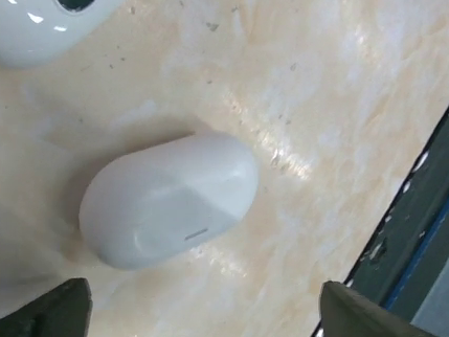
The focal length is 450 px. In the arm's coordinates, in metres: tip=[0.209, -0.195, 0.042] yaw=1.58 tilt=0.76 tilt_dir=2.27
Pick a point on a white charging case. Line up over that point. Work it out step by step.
White charging case: at (170, 195)
Going straight down, the gripper lands at: (148, 255)
Error right in the image ≈ -0.009 m (measured parallel to the ground, though from here the point appears right of the landing spot)
Error up in the image ≈ 0.035 m
Image right, in the arm's axes = (cos(yaw), sin(yaw)) = (cos(1.58), sin(1.58)) = (-0.009, 1.000)
Image up, in the arm's axes = (-sin(yaw), cos(yaw)) = (-1.000, -0.009)
Move = error right × image right + error up × image up = -0.009 × (-0.009, 1.000) + 0.035 × (-1.000, -0.009) = (-0.035, -0.009) m
Goal = tip + move = (0.209, -0.195) + (-0.035, -0.009) = (0.174, -0.204) m
Length of the move = √((-0.035)² + (-0.009)²) = 0.036 m
Lined up before the move (within 0.02 m)? 0.036 ≥ 0.02, so no
